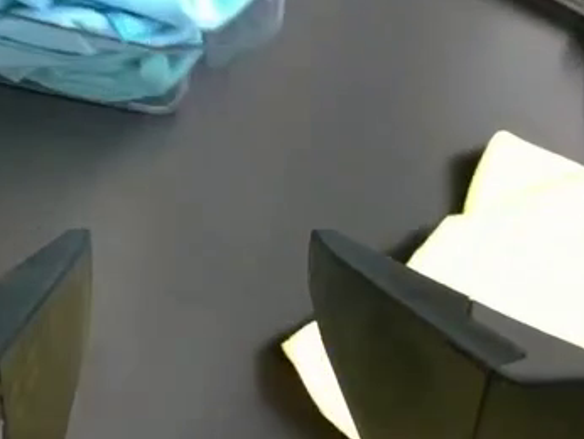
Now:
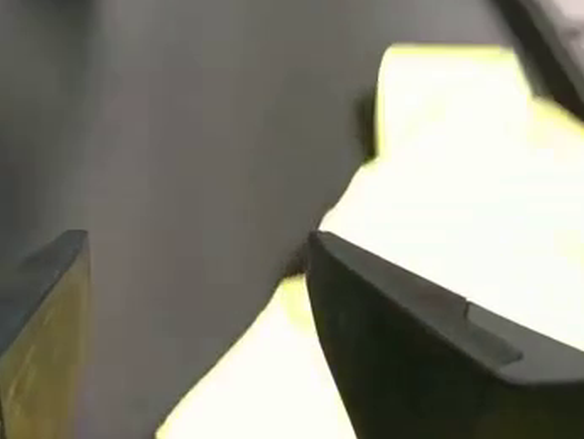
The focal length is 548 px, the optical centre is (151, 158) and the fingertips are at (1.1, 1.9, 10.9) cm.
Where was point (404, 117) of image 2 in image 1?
[493, 191]
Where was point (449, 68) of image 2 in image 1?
[543, 169]
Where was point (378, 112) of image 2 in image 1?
[475, 180]
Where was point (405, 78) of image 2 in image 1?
[505, 163]
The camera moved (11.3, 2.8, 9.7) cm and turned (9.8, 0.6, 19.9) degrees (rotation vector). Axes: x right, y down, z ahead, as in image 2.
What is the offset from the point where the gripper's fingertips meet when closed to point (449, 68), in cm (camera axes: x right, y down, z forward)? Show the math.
In image 1: (543, 169)
Lens distortion: small
With the camera's turn undone = (543, 169) rotated by (-9.8, -0.6, -19.9) degrees = (530, 128)
Parallax in x = 530 - 449 = 81 px
Pixels from centre = 530 - 151 = 379 px
Depth = (focal length * move right - pixels from centre * move ahead) / parallax = (548 * 11.3 - 379 * 9.7) / 81 = (6192.4 - 3676.3) / 81 = 2516.1 / 81 = 31.1 cm
Right of the camera: about 17.1 cm
Down from the camera: about -5.2 cm
From the fingertips = (right, down, depth) - fingertips = (17.1, -5.2, 31.1) - (1.1, 1.9, 10.9) = (16.0, -7.1, 20.2) cm
If I closed now, would that point be between the fingertips? no
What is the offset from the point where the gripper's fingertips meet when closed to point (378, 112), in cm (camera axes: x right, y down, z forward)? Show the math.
In image 1: (475, 180)
Lens distortion: small
With the camera's turn undone = (475, 180) rotated by (-9.8, -0.6, -19.9) degrees = (473, 161)
Parallax in x = 473 - 378 = 95 px
Pixels from centre = 473 - 151 = 322 px
Depth = (focal length * move right - pixels from centre * move ahead) / parallax = (548 * 11.3 - 322 * 9.7) / 95 = (6192.4 - 3123.4) / 95 = 3069 / 95 = 32.3 cm
Right of the camera = (x - centre x) * depth / focal length = (378 - 151) * 32.3 / 548 = 13.4 cm
Down from the camera = (y - centre y) * depth / focal length = (112 - 158) * 32.3 / 548 = -2.7 cm
From the fingertips = (right, down, depth) - fingertips = (13.4, -2.7, 32.3) - (1.1, 1.9, 10.9) = (12.3, -4.6, 21.4) cm
If I closed now, would that point be between the fingertips? no
